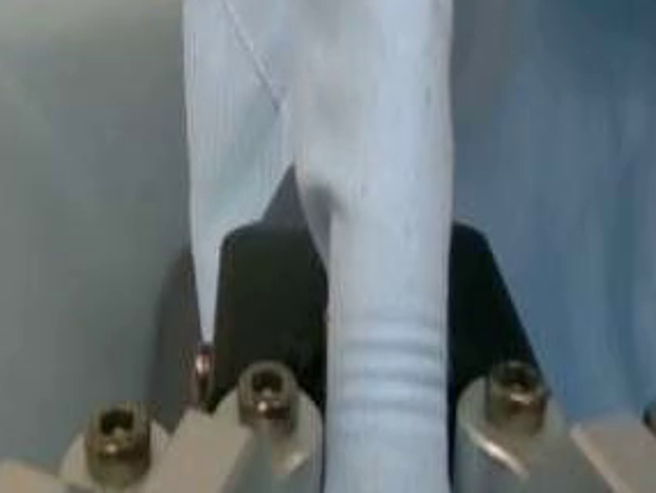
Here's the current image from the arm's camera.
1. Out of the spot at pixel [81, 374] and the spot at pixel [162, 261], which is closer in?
the spot at pixel [81, 374]
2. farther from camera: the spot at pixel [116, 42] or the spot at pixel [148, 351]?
the spot at pixel [148, 351]
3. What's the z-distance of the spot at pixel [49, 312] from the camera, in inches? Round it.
approx. 31 inches
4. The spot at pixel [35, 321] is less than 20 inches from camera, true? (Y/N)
N
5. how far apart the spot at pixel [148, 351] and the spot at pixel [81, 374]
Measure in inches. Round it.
approx. 6 inches
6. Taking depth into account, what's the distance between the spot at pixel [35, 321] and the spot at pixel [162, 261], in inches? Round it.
approx. 9 inches
